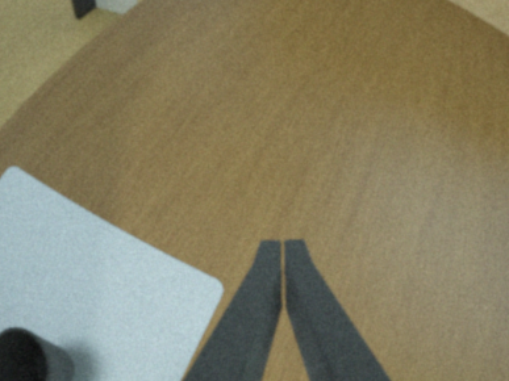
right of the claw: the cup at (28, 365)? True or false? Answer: false
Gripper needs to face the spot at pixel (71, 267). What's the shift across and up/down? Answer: left by 22.7 centimetres; down by 11.2 centimetres
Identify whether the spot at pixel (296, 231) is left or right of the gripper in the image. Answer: right
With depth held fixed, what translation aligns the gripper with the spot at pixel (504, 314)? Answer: right by 30.4 centimetres; down by 20.9 centimetres
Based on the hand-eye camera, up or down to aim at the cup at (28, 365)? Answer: down
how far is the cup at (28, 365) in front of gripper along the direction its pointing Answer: 5.9 centimetres
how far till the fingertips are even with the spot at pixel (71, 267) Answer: 15.9 centimetres
